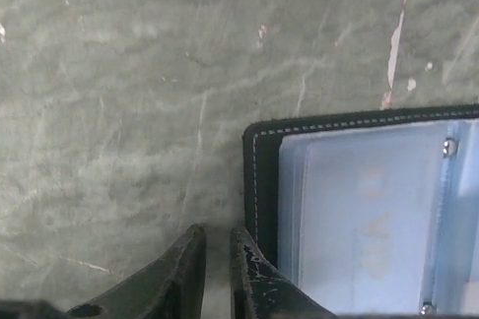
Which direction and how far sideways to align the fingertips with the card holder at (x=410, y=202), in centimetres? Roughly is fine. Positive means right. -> 7
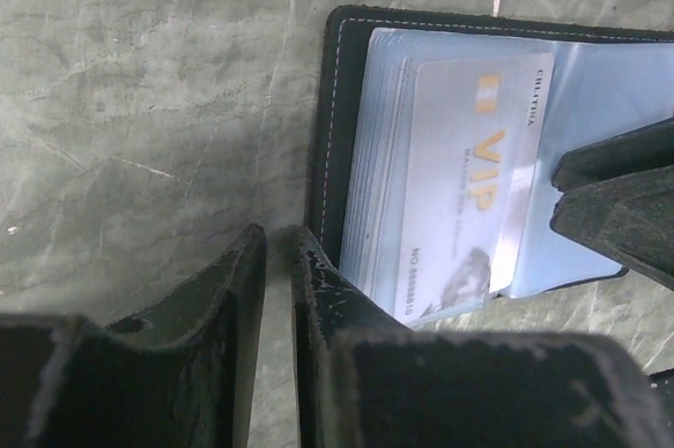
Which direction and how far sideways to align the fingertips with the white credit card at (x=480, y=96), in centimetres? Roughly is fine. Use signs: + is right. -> 6
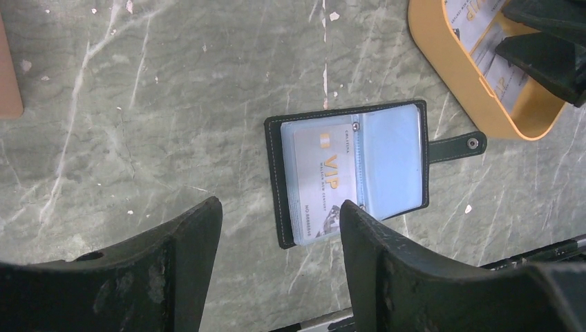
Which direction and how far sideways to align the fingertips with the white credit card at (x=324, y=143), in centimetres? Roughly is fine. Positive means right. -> 3
